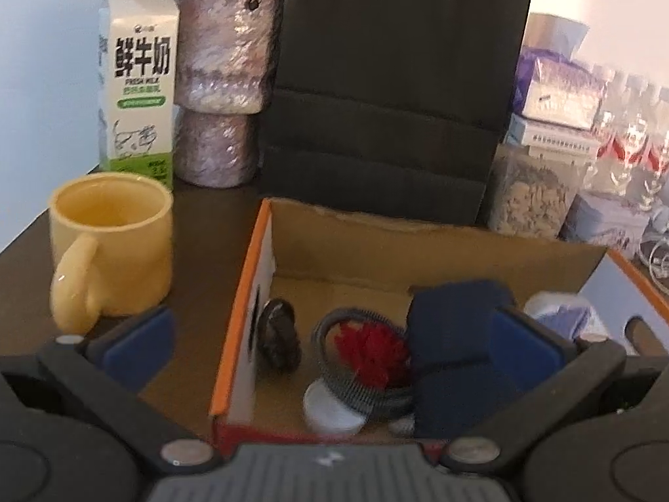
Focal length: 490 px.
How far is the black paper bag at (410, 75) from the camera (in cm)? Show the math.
Actual size: about 26.0 cm
Edges: (278, 48), (512, 97)
Size in the image = sqrt((512 - 278)^2 + (97 - 48)^2) = 239 px
Depth = focal length * actual size / size in the image = 490 * 26.0 / 239 = 53.3 cm
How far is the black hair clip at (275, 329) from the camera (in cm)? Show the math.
Actual size: about 5.2 cm
Edges: (270, 300), (283, 375)
Size in the image = sqrt((283 - 270)^2 + (375 - 300)^2) = 76 px
Depth = focal length * actual size / size in the image = 490 * 5.2 / 76 = 33.5 cm
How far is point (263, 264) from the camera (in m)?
0.352
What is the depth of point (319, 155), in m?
0.546
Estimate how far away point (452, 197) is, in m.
0.554
